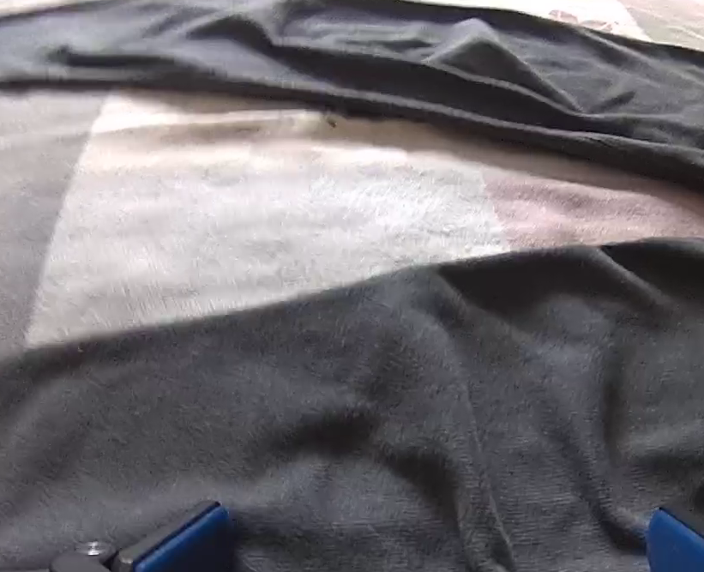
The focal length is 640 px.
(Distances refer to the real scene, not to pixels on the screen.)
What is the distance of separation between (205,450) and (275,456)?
0.064ft

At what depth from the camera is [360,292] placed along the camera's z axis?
0.202 m

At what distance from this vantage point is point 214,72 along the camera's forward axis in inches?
11.63

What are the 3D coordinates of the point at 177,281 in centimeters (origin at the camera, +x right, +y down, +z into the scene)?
(-5.9, -0.2, 21.1)

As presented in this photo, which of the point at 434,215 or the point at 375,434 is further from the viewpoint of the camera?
the point at 434,215

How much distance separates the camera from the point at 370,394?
0.594 ft

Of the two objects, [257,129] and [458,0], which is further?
[458,0]

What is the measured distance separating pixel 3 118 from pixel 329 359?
0.226 metres

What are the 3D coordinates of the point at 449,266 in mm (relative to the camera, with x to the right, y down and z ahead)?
(32, -7, 208)

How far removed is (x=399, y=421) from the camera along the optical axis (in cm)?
17.5

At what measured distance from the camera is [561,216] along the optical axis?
250 mm

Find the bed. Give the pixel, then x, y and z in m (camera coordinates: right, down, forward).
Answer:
(276,182), at (-0.030, -0.041, 0.252)

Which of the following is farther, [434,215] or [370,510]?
[434,215]

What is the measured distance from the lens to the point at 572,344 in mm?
192

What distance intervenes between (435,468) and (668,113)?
0.268 metres

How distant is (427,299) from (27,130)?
0.700 feet

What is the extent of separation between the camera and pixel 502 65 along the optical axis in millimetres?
326

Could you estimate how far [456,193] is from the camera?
0.844ft
